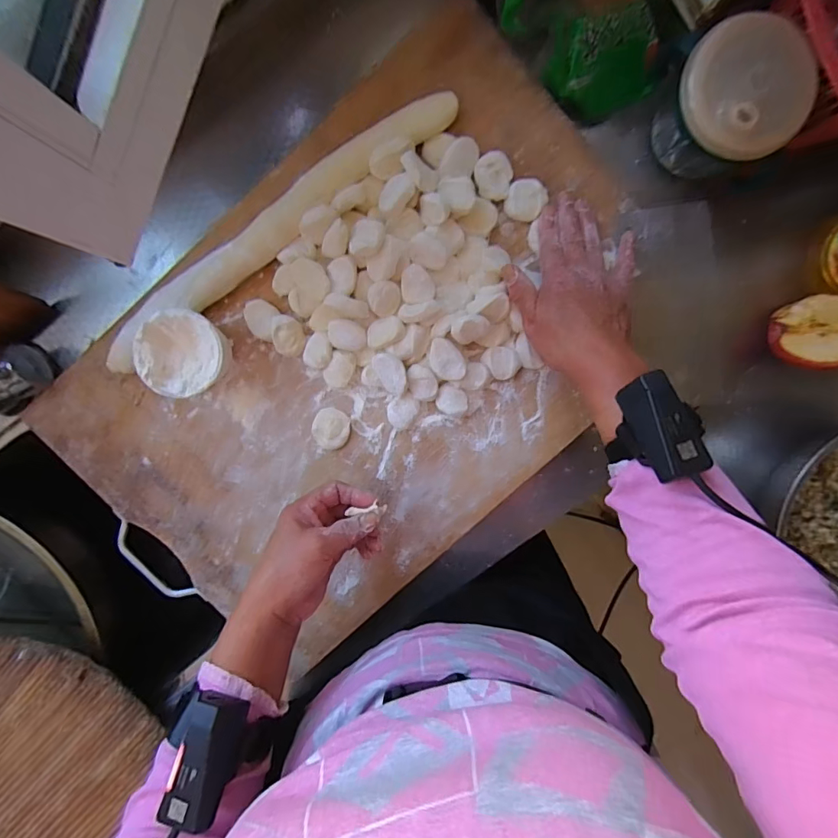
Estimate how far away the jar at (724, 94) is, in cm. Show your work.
Endpoints: (659, 106), (815, 105)
Real span ≈ 13.5 cm
Apparent span = sqrt((815 - 659)^2 + (106 - 105)^2) = 156 px
Focal length ≈ 460 px
Depth = focal length * real span / apparent span = 460 * 13.5 / 156 = 39.8 cm
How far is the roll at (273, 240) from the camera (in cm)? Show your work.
Endpoints: (107, 358), (451, 93)
Real span ≈ 40.4 cm
Apparent span = sqrt((451 - 107)^2 + (358 - 93)^2) = 434 px
Depth = focal length * real span / apparent span = 460 * 40.4 / 434 = 42.8 cm
